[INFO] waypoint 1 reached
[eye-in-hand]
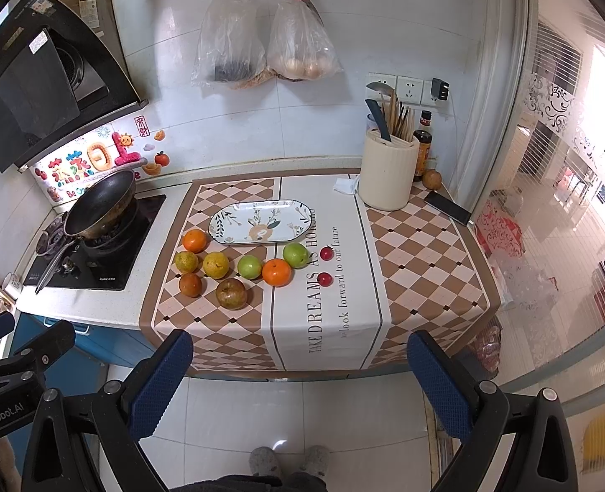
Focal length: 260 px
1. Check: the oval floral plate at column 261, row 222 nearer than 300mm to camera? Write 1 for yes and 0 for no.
0
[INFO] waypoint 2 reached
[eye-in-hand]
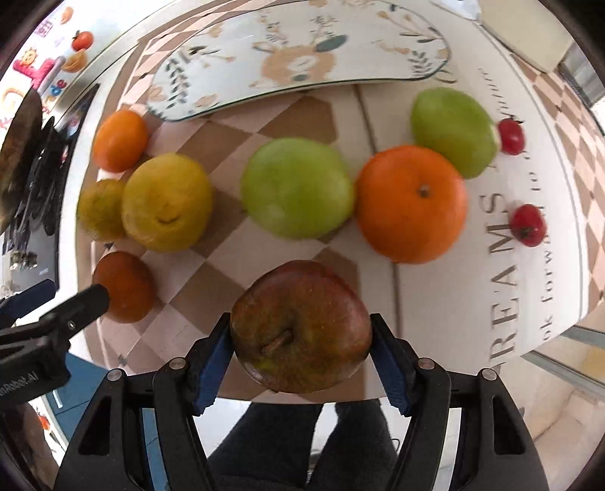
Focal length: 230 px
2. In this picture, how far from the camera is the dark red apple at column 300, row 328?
Depth: 84mm.
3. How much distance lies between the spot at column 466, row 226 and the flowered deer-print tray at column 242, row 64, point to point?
Just about 228mm.
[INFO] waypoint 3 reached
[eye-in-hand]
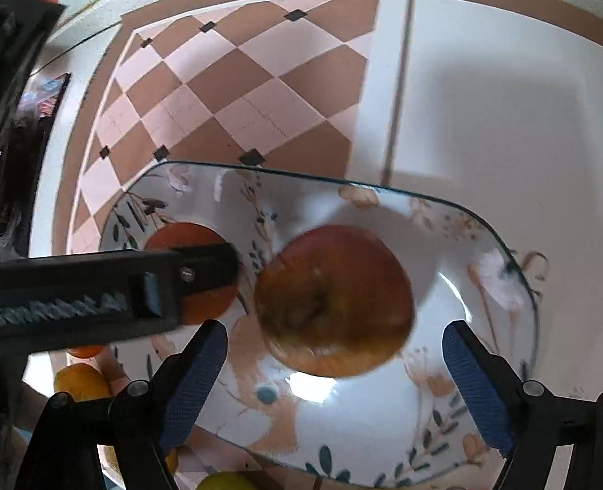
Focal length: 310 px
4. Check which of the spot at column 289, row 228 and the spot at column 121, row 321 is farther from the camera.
The more distant is the spot at column 289, row 228.
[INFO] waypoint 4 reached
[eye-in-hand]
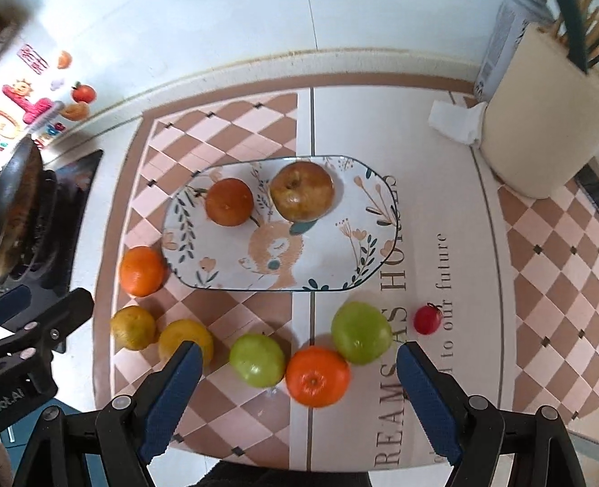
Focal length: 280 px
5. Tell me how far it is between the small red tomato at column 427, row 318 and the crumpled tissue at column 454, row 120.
Roughly 286mm.
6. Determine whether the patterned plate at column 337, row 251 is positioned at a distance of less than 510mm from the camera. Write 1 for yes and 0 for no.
1
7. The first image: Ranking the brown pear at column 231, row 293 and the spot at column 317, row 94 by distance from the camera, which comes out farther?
The spot at column 317, row 94.
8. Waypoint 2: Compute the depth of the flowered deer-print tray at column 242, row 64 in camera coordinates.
That's 155mm.
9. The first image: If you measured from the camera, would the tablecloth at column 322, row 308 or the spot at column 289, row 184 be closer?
the tablecloth at column 322, row 308
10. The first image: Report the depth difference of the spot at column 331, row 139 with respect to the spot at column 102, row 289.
by 214mm
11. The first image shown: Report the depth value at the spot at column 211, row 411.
Depth: 1017mm.
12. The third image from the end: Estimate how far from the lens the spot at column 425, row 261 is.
104mm, roughly.
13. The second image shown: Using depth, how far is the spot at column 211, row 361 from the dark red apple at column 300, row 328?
Straight line: 36mm.
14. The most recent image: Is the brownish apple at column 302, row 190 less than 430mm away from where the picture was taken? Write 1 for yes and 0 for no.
1
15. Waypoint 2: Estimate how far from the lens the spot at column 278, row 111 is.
Roughly 153mm.
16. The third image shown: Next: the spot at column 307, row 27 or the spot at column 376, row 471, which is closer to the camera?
The spot at column 376, row 471 is closer.
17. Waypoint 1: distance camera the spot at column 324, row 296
Close to 551mm.
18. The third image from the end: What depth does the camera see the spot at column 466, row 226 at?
That's 128mm.
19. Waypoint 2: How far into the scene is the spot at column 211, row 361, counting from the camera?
Maybe 74mm.
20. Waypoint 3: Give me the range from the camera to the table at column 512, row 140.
141mm.
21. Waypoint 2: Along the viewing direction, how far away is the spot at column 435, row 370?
Close to 64mm.
